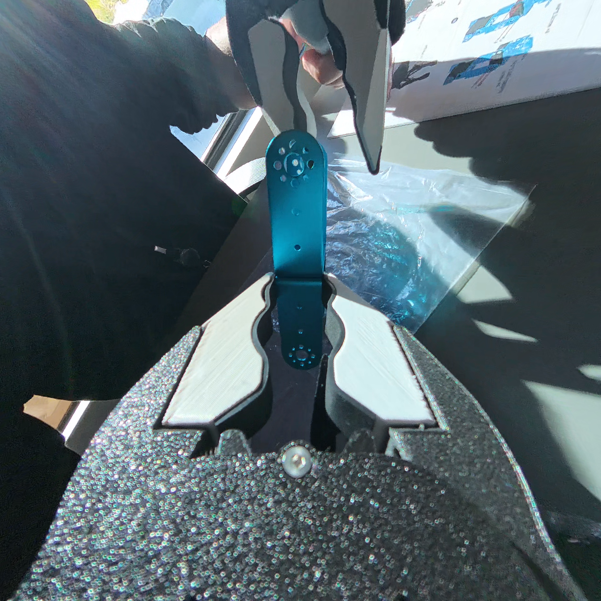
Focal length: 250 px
What's the depth of the spot at pixel (x=72, y=219) in this frame? Use a full sentence.

The estimated depth of the spot at pixel (x=72, y=219) from the camera is 0.262m.

Figure out whether the spot at pixel (x=213, y=134) or the spot at pixel (x=543, y=260) is nearer the camera. Use a full sentence.

Between the spot at pixel (x=543, y=260) and the spot at pixel (x=213, y=134), the one that comes first in depth is the spot at pixel (x=543, y=260).

Which one is farther, camera-wise: the spot at pixel (x=150, y=11) or the spot at pixel (x=172, y=19)? Use a full sentence.

In terms of distance to the camera, between the spot at pixel (x=150, y=11) and the spot at pixel (x=172, y=19) the larger belongs to the spot at pixel (x=150, y=11).

what depth is the spot at pixel (x=384, y=462) at
Use a full sentence.

From the lens, the spot at pixel (x=384, y=462) is about 0.051m away.

How far are the spot at pixel (x=150, y=11) and the spot at pixel (x=72, y=219) from each other? Use a full sentence.

The segment joining the spot at pixel (x=150, y=11) and the spot at pixel (x=72, y=219) has a length of 1.870m.

What's the 3D distance the spot at pixel (x=213, y=134) to the spot at pixel (x=543, y=260)? Reply in plain English.

Straight-line distance, the spot at pixel (x=213, y=134) to the spot at pixel (x=543, y=260): 2.002m.

